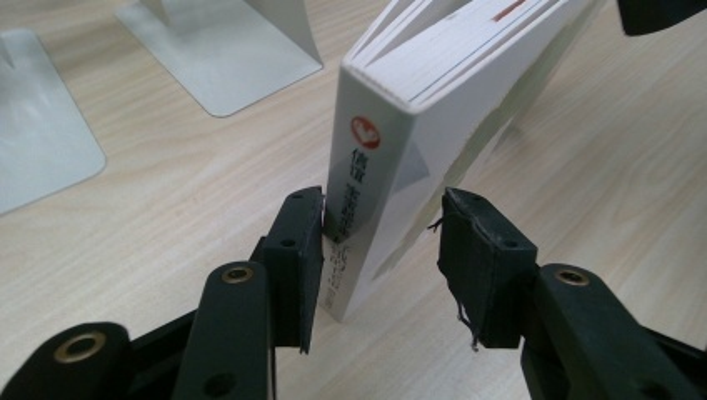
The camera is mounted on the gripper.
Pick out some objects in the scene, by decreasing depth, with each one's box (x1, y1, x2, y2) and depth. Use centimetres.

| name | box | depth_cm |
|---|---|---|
| white metal bookend | [117, 0, 322, 117] | 24.6 |
| white metal bookend | [0, 30, 105, 213] | 19.1 |

